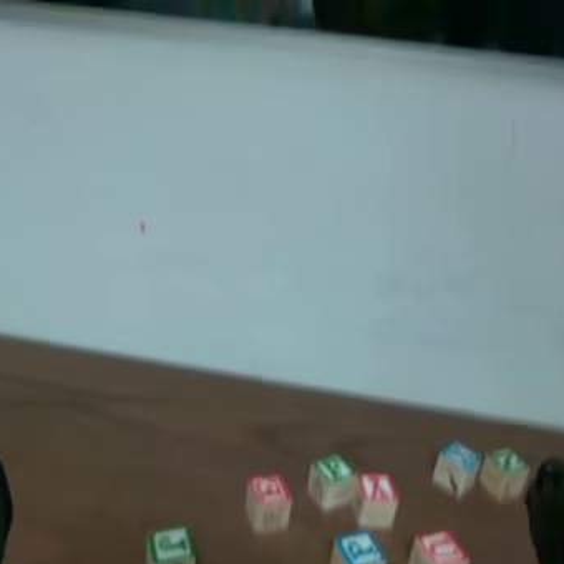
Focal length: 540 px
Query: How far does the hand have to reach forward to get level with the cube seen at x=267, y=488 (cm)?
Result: 26.0 centimetres.
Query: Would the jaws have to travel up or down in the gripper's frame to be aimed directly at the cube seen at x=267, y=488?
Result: Down.
